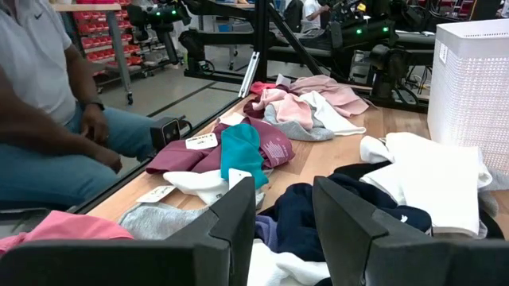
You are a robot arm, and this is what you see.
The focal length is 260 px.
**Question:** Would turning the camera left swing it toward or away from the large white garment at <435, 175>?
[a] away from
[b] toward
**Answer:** a

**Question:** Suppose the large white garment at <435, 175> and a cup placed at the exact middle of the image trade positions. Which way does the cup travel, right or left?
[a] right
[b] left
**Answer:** a

